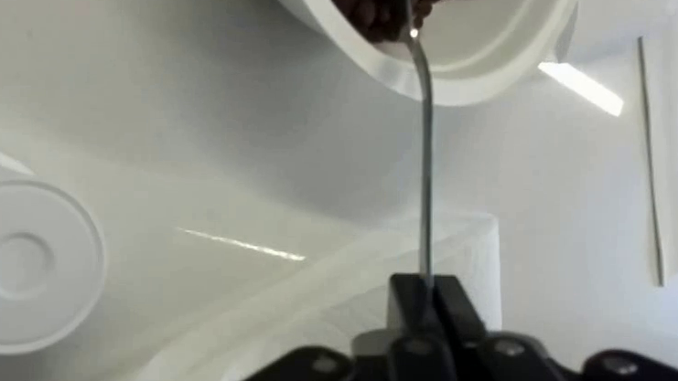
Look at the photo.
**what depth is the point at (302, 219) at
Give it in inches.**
That's 10 in.

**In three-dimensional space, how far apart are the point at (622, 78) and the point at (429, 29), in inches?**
Roughly 7 in.

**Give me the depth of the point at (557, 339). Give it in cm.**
I'd estimate 37 cm.

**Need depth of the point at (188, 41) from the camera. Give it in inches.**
I'd say 8 in.

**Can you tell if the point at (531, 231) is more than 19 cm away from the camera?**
yes

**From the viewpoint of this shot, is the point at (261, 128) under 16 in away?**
yes

